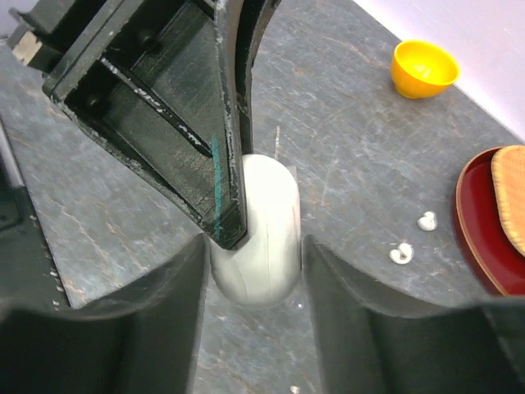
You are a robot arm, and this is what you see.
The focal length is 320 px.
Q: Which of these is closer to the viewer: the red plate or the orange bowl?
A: The red plate
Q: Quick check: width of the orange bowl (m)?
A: About 0.11 m
